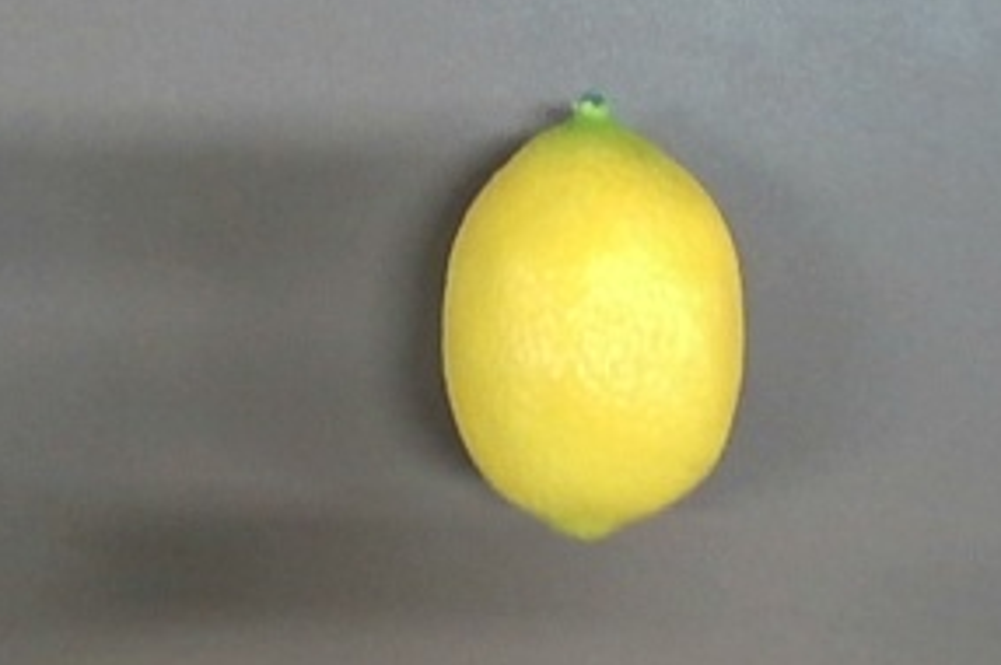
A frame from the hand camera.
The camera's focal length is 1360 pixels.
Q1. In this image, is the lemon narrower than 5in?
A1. Yes.

